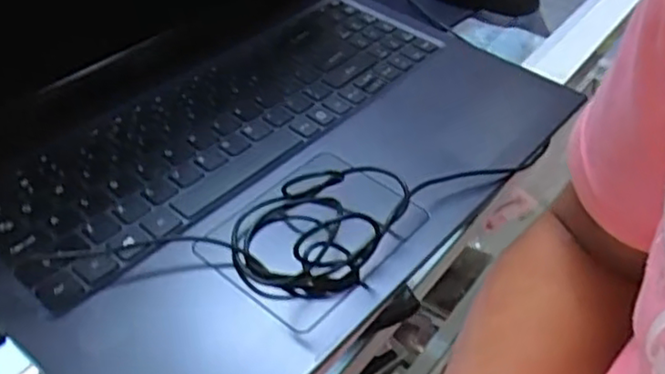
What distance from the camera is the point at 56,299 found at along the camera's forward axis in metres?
0.31

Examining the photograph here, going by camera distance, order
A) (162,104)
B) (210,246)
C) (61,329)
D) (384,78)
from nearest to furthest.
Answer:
(61,329) < (210,246) < (162,104) < (384,78)

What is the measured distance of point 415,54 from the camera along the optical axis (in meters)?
0.48

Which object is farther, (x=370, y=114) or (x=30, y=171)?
(x=370, y=114)

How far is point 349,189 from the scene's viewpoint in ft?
1.19

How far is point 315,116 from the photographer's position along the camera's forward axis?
1.383 ft

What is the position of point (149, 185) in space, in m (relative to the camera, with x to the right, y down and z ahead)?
(-0.099, -0.001, 0.368)

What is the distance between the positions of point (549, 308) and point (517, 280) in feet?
0.07

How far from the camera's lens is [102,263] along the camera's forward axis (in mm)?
328

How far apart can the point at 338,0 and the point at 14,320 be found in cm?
33.0

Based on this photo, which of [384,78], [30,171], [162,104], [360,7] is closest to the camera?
[30,171]

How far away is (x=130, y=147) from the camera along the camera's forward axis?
390mm

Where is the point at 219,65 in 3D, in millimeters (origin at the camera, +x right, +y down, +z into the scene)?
(-75, -81, 450)

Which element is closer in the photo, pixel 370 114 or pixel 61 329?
pixel 61 329

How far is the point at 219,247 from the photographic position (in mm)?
335

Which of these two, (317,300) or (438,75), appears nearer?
(317,300)

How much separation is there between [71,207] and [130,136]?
6.1 centimetres

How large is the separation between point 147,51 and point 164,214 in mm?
133

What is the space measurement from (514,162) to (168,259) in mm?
205

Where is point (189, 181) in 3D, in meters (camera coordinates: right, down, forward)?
(-0.079, -0.003, 0.375)

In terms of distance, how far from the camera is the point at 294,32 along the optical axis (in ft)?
1.60

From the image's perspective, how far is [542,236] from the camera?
386 mm

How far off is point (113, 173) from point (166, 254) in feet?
0.22
